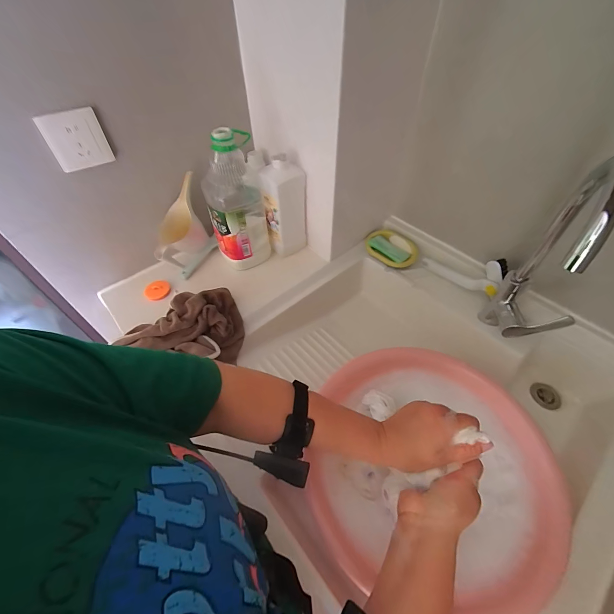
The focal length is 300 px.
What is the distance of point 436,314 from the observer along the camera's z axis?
70.9cm

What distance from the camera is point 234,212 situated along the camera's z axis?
609mm

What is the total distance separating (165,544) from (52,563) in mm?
62

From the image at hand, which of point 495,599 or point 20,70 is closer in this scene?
point 495,599

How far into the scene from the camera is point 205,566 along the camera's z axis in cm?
20.8

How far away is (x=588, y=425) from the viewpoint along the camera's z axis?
1.990ft

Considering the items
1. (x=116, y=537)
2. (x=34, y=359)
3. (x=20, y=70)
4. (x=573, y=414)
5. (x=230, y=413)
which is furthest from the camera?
(x=573, y=414)

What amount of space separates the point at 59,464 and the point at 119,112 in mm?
538

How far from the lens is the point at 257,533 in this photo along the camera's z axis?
0.35 meters

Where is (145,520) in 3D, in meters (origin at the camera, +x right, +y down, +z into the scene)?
(-0.106, 0.141, 0.198)

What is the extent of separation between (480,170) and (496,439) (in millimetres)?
535

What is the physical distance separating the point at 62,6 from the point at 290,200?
42.2cm

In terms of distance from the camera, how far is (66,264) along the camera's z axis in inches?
24.42

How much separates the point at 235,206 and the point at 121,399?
44.5 centimetres

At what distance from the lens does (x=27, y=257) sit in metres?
0.58

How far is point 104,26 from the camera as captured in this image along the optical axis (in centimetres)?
31.9

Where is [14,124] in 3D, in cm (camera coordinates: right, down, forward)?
(-44.8, -28.0, 46.1)

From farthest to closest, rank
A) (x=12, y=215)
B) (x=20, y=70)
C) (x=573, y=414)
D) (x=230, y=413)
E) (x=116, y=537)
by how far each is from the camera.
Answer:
(x=573, y=414), (x=12, y=215), (x=20, y=70), (x=230, y=413), (x=116, y=537)

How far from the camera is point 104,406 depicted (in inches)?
9.23

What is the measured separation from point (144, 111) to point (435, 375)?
0.67 m

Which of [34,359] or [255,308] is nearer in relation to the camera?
[34,359]

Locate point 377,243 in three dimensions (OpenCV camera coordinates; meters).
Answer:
(0.175, -0.158, 0.744)

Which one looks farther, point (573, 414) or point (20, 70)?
point (573, 414)
